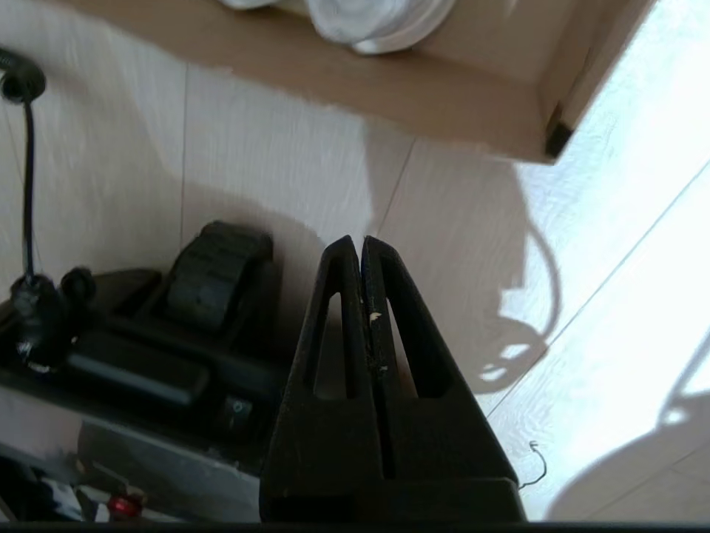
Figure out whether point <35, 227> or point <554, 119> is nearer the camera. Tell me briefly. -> Should be point <554, 119>.
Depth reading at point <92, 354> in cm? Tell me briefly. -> Around 30.7 centimeters.
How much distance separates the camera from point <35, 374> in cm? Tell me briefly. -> Approximately 30.5 centimeters.
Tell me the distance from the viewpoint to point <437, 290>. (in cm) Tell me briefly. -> Roughly 48.5 centimeters.
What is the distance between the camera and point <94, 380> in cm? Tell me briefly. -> Roughly 30.4 centimeters.
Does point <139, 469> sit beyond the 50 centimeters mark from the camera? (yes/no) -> no
